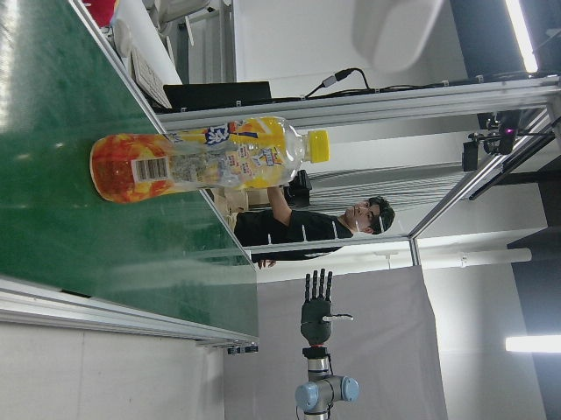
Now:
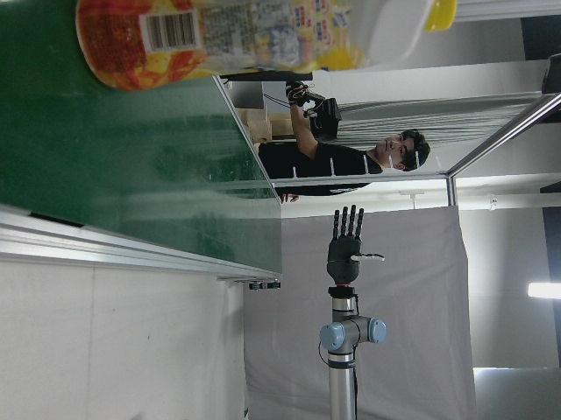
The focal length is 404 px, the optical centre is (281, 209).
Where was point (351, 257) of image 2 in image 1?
[323, 318]
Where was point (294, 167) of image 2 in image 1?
[269, 234]
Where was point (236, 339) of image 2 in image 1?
[216, 405]
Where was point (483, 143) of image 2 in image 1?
[433, 209]
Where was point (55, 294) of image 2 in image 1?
[51, 357]
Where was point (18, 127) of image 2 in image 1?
[58, 237]
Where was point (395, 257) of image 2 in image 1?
[367, 316]
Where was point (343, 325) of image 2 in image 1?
[317, 384]
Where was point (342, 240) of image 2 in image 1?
[313, 302]
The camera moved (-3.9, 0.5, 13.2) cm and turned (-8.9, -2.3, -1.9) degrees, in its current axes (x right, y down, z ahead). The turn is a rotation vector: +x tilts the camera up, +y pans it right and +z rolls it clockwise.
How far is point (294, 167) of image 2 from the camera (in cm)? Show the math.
In image 1: (269, 234)
Lens distortion: small
Without the rotation = (269, 234) rotated by (8.9, 2.3, 1.9) degrees = (285, 171)
Parallax in x = 285 - 294 = -9 px, too small to triangulate
Depth by eye ≈ 209.4 cm
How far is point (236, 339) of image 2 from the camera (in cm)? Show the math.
In image 1: (216, 405)
Lens distortion: small
Without the rotation = (216, 405) rotated by (8.9, 2.3, 1.9) degrees = (231, 330)
Parallax in y = 330 - 339 = -9 px, too small to triangulate
Depth by eye ≈ 159.1 cm
